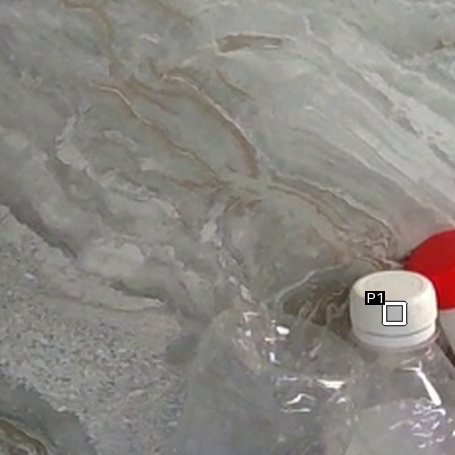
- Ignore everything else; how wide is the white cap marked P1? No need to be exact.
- 3 centimetres
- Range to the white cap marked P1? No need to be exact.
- 28 centimetres
